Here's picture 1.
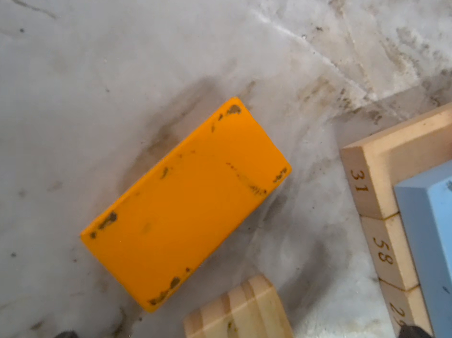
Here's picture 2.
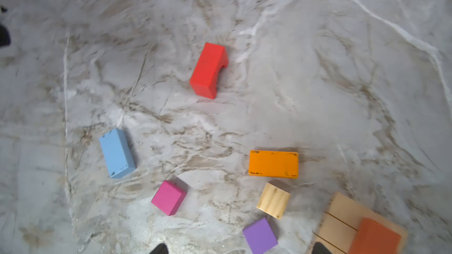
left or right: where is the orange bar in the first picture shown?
Left
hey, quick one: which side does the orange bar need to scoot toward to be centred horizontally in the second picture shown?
Left
